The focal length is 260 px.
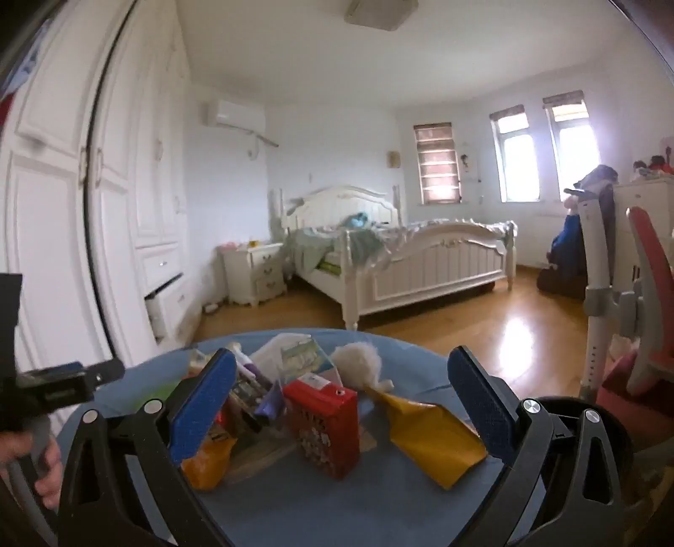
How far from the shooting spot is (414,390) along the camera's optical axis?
0.274m

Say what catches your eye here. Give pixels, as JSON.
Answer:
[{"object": "bin", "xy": [582, 406]}]

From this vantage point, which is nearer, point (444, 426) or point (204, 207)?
point (444, 426)

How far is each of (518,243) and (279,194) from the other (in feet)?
10.984

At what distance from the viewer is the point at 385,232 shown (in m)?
1.599

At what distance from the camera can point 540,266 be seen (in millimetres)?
2646

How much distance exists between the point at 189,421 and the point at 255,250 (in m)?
2.600

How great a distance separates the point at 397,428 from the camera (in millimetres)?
203

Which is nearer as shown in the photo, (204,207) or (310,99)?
(204,207)

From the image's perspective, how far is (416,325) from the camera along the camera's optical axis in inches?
70.28

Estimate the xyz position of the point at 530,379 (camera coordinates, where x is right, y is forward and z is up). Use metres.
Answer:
(0.945, 0.960, -0.481)

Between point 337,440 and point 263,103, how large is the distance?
3.927 m

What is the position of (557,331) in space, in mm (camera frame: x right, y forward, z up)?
(1505, 1302, -345)

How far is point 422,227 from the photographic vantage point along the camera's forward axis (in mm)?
1716

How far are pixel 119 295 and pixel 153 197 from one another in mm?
805

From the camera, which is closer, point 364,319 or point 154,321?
point 154,321

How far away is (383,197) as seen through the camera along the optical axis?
3828mm

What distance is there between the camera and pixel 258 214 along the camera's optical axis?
310.2cm
